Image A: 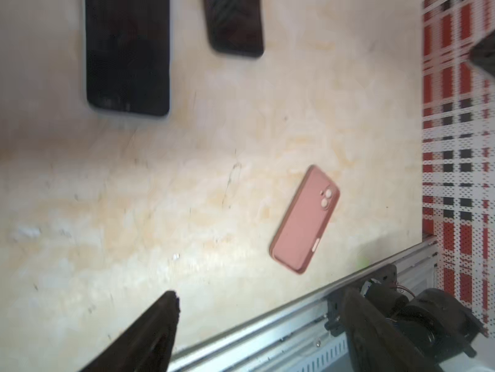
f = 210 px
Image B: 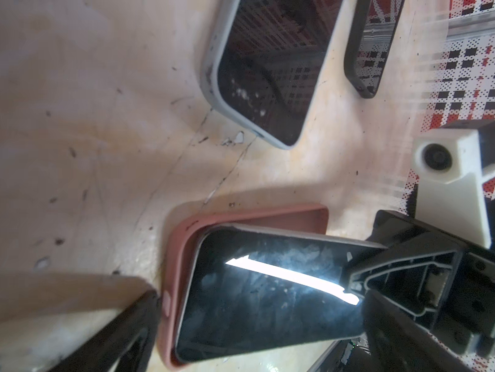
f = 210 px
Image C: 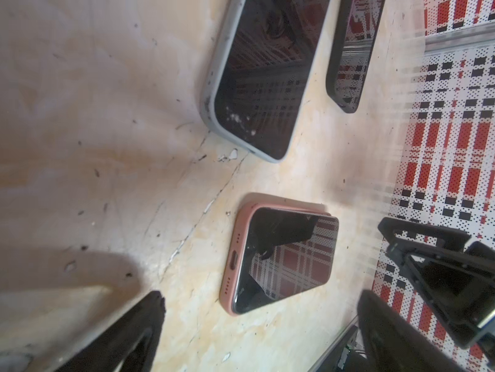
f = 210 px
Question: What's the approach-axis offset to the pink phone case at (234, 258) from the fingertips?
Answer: About 0.044 meters.

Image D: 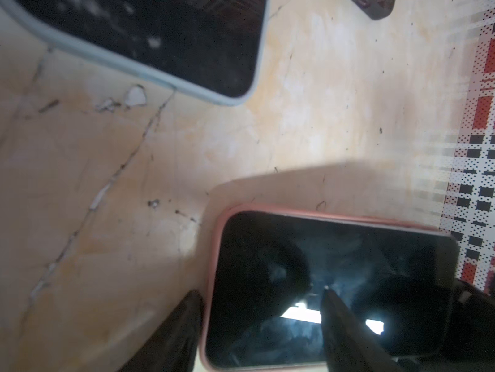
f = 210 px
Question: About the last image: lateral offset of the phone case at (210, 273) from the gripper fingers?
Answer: Left 0.021 meters.

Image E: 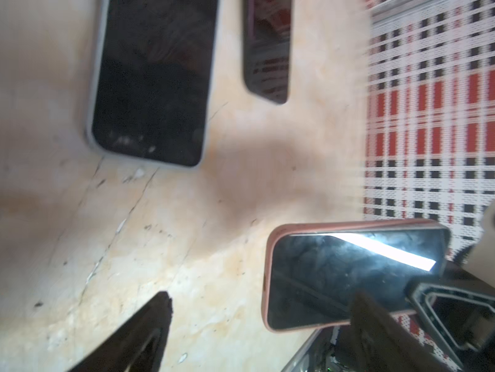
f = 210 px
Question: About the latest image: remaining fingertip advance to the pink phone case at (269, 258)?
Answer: About 0.041 meters.

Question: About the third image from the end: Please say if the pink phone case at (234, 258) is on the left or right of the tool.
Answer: Left.

